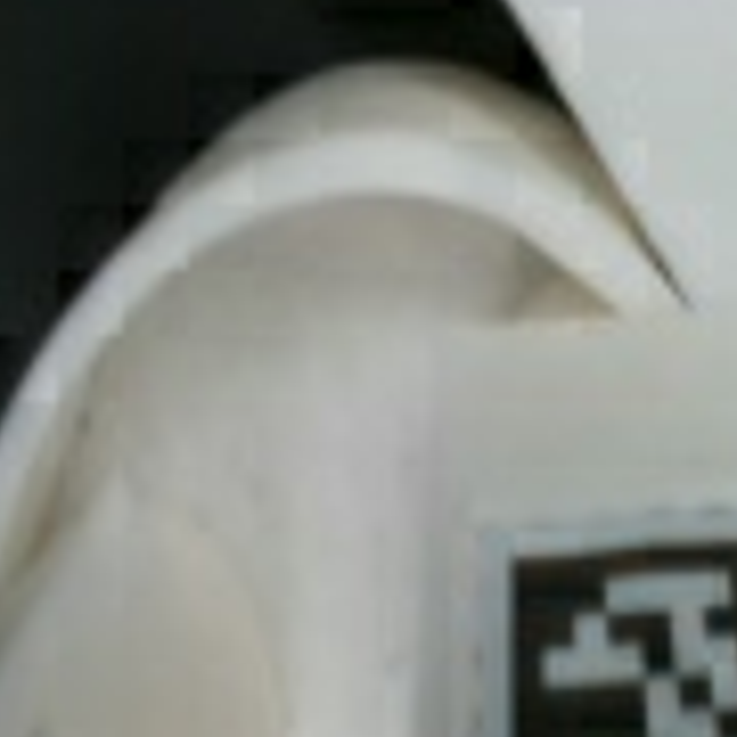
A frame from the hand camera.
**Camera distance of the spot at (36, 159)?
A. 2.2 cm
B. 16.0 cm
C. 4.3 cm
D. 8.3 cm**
B

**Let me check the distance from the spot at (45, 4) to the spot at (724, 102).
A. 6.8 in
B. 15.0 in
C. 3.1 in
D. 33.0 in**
C

